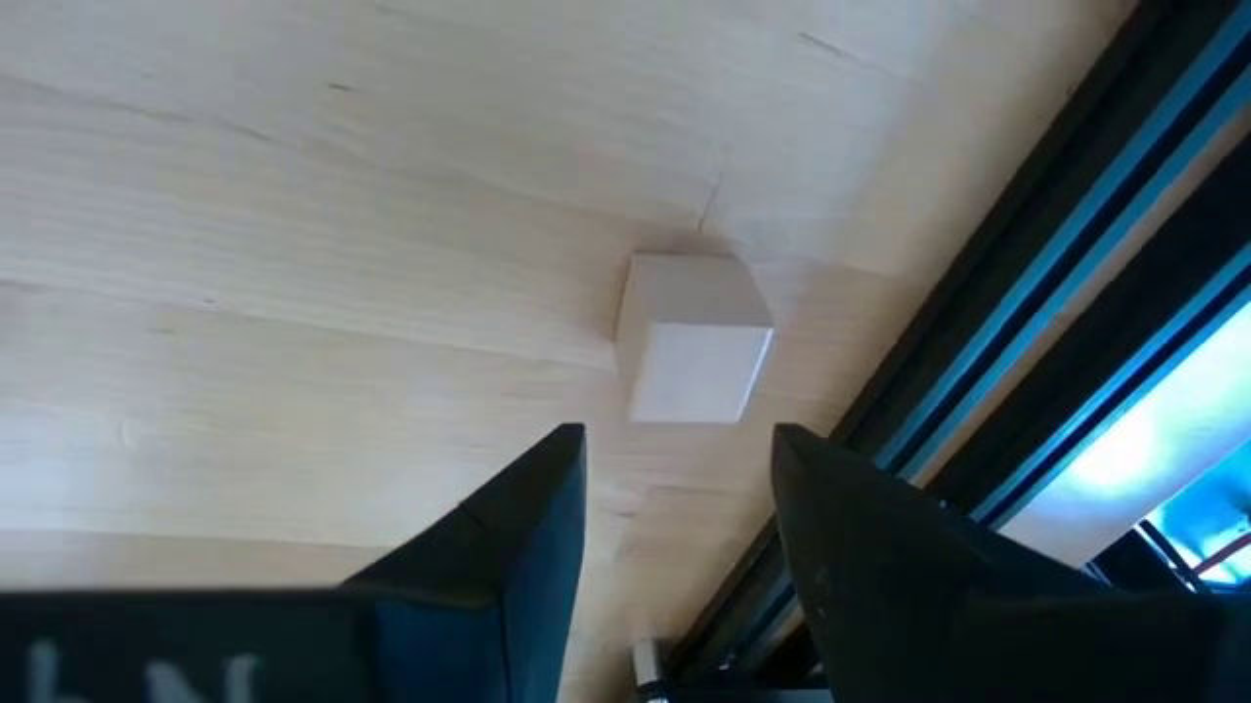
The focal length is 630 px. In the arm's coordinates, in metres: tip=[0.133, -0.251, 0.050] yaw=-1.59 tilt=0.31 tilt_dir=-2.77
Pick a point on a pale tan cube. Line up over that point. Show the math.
Pale tan cube: at (694, 340)
Going straight down, the gripper lands at: (651, 336)
Gap right in the image ≈ 0.009 m
Gap up in the image ≈ -0.002 m
Image right, in the arm's axes = (cos(yaw), sin(yaw)) = (cos(-1.59), sin(-1.59)) = (-0.019, -1.000)
Image up, in the arm's axes = (-sin(yaw), cos(yaw)) = (1.000, -0.019)
Move = gap right × image right + gap up × image up = 0.009 × (-0.019, -1.000) + (-0.002) × (1.000, -0.019) = (-0.002, -0.009) m
Target = tip + move = (0.133, -0.251) + (-0.002, -0.009) = (0.131, -0.260) m
Length of the move = √((-0.002)² + (-0.009)²) = 0.009 m
Lined up before the move (within 0.02 m)? 0.009 < 0.02, so yes
